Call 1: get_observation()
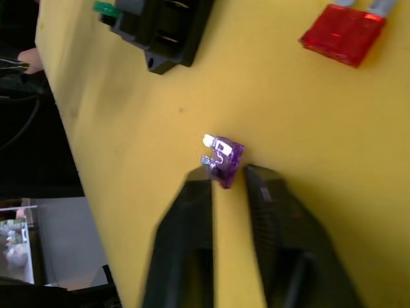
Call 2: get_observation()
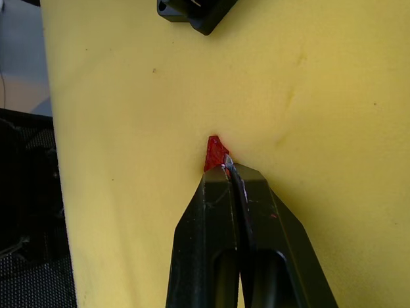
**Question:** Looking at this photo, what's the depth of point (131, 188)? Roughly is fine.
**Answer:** about 15 cm

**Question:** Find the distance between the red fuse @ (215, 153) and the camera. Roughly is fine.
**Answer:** about 11 cm

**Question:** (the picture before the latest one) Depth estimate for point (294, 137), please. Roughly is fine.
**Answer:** about 8 cm

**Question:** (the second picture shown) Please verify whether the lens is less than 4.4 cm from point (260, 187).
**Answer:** no

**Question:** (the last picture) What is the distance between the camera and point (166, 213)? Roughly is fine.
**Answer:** about 13 cm

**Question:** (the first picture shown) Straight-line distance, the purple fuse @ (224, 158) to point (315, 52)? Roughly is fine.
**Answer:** about 5 cm

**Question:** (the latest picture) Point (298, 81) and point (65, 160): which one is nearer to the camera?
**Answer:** point (298, 81)

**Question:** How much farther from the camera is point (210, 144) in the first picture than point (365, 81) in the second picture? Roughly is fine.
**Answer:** 4 cm

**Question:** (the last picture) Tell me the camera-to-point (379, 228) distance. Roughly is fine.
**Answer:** about 7 cm

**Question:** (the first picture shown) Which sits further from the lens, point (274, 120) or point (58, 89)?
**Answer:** point (58, 89)

